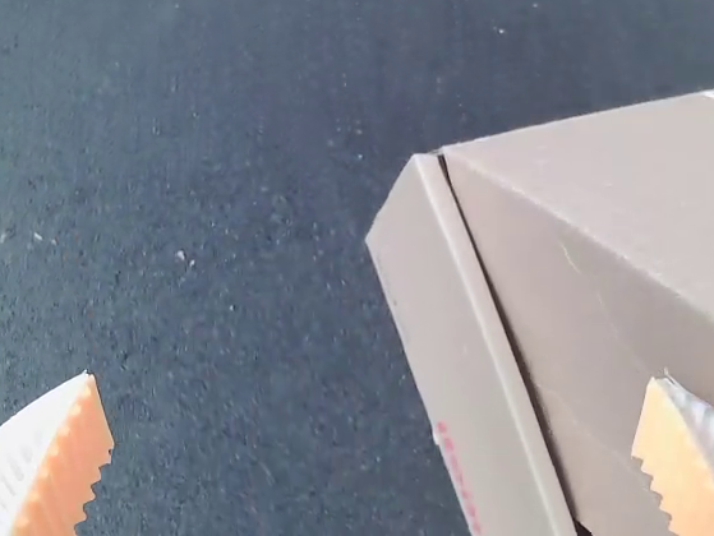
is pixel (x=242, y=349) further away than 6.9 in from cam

yes

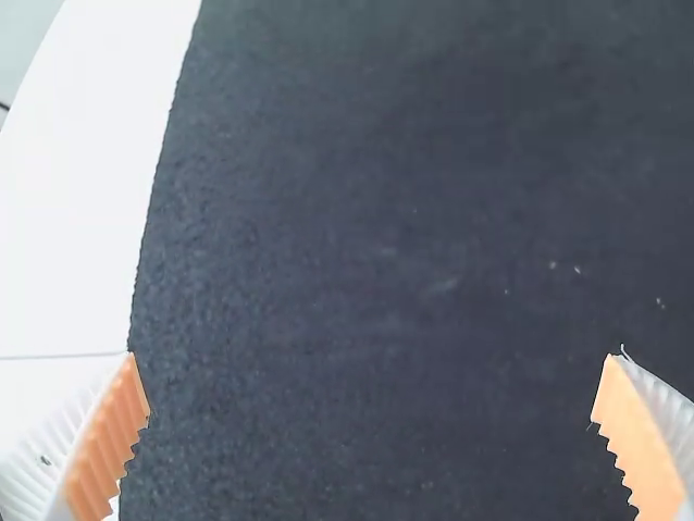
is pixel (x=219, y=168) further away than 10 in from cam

yes

